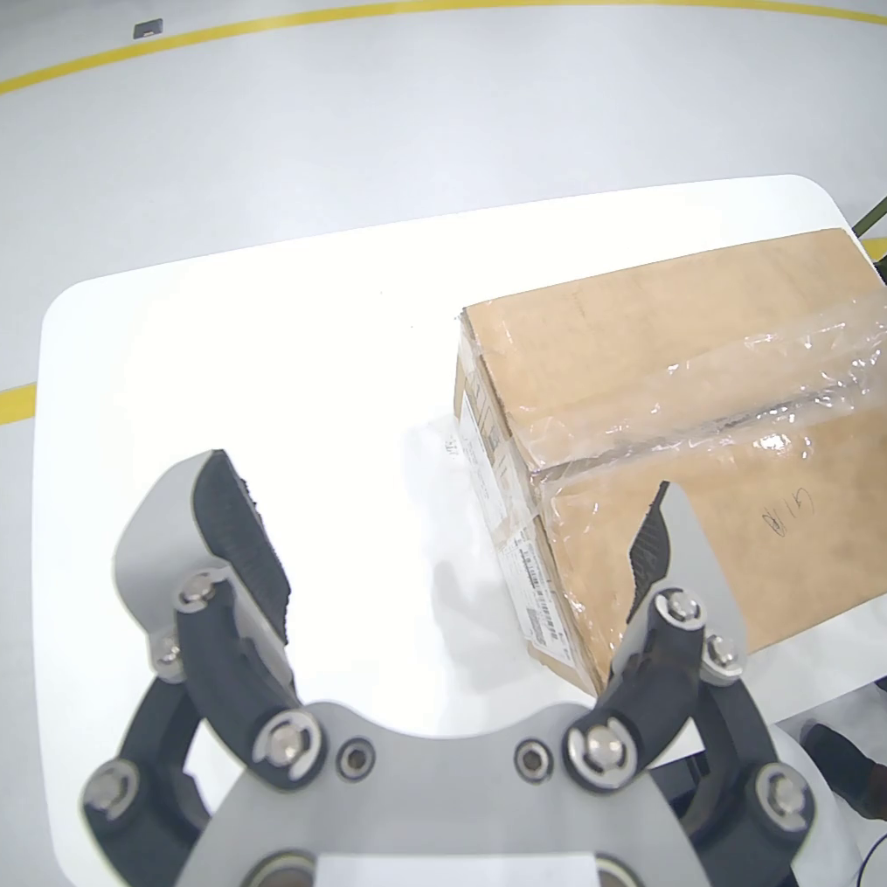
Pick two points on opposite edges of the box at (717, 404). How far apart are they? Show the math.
True size ≈ 24.5 cm
Edges: (678, 259), (781, 639)
Size in the image = √((781 − 678)² + (639 − 259)²) = 394 px
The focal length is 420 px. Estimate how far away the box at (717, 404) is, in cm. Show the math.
Depth = focal length × true size ÷ size in the image = 420 × 24.5 ÷ 394 = 26.1 cm
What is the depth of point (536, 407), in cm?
24.3
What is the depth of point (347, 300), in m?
0.45
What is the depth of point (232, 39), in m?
1.43
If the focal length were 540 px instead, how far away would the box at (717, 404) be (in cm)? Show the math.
Depth = focal length × true size ÷ size in the image = 540 × 24.5 ÷ 394 = 33.6 cm
